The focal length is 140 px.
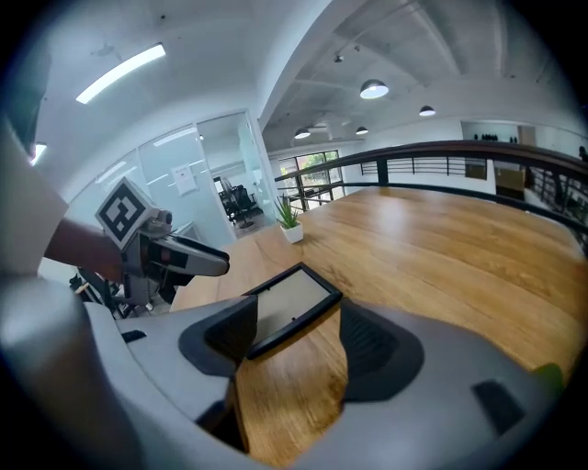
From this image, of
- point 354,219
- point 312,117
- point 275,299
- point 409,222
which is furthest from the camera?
point 312,117

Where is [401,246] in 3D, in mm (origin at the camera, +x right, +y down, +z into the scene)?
(218, 31, 243)

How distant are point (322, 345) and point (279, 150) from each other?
16.712ft

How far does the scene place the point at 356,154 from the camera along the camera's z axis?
0.878 m

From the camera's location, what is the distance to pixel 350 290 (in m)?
0.194

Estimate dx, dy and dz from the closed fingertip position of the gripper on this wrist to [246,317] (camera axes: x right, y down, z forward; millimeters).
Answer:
(-24, 2, -29)

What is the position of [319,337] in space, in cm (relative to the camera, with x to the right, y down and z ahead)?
(2.9, 13.0, 14.4)

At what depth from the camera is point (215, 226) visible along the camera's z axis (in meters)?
2.277

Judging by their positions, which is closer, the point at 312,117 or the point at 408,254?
the point at 408,254

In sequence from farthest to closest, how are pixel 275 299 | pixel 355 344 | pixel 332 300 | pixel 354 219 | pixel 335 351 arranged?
pixel 354 219, pixel 275 299, pixel 332 300, pixel 335 351, pixel 355 344

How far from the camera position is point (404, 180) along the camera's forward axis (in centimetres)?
427.6

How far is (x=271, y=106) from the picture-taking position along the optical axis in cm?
169.9

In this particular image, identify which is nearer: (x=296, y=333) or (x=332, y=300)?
(x=296, y=333)

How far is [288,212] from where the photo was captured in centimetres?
35.6

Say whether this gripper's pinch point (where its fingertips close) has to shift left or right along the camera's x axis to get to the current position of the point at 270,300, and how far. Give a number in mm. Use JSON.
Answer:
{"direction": "left", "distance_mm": 33}

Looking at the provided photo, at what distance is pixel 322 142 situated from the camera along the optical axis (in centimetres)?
482.0

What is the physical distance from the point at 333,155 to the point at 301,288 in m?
6.424

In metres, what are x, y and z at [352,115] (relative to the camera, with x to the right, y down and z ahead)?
(2.087, -4.291, 4.003)

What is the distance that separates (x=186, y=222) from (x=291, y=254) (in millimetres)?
2525

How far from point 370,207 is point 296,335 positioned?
48.1cm

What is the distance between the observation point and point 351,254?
0.271 meters

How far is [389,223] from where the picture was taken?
33.5 cm

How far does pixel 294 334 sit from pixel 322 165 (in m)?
1.390

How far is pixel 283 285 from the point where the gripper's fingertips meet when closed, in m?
0.135

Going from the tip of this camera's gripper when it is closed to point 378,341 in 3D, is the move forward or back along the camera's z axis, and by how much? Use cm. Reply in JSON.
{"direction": "back", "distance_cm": 5.7}

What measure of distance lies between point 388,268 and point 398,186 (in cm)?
73.7

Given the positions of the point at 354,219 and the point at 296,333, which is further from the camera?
the point at 354,219
